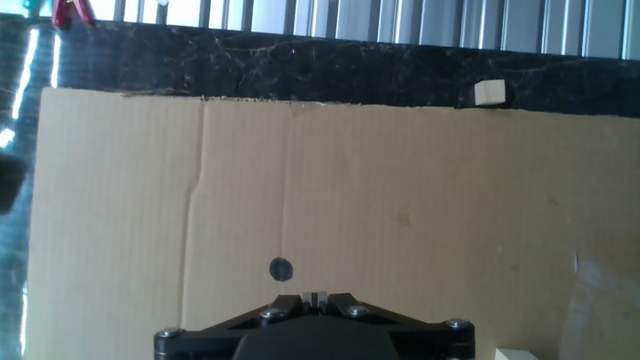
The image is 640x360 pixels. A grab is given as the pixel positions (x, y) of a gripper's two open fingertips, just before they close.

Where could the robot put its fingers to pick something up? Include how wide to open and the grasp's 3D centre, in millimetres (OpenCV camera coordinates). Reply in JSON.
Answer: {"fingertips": [[465, 95], [510, 93]], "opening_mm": 41, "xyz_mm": [153, -76, 421]}

